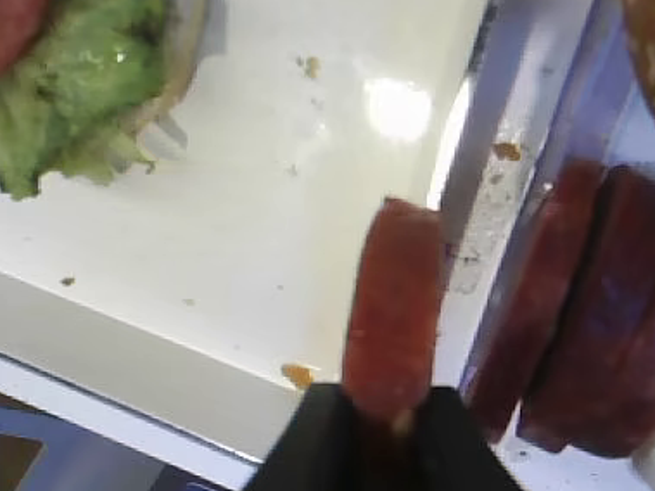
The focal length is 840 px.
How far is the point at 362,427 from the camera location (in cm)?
10.8

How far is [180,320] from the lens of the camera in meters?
0.258

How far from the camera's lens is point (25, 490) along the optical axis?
56.0 centimetres

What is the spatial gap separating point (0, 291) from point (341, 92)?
5.09 inches

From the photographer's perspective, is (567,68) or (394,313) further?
(567,68)

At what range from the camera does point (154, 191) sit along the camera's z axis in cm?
24.3

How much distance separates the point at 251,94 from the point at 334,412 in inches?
5.12

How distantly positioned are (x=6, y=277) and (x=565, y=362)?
18.7cm

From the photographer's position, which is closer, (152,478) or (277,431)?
(277,431)

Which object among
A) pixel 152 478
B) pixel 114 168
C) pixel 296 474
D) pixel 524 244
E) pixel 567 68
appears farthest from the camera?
pixel 152 478

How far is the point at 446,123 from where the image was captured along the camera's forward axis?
205mm

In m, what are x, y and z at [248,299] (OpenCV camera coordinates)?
(-0.023, 0.016, 0.246)

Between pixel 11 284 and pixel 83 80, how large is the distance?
98 millimetres

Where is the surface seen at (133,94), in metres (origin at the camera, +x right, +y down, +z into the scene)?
(-0.045, -0.035, 0.199)

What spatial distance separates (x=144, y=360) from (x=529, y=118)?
0.437 feet

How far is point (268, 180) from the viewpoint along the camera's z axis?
22.9 cm

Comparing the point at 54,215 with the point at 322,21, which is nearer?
the point at 322,21

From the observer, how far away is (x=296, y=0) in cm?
20.6

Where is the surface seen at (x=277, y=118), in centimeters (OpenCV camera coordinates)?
(-1.3, -3.3, 22.1)

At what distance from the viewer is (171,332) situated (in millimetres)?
260

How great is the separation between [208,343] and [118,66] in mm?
94

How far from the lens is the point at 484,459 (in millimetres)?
94

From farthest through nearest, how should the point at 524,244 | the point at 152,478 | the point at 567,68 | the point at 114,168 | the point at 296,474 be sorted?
the point at 152,478
the point at 114,168
the point at 567,68
the point at 524,244
the point at 296,474
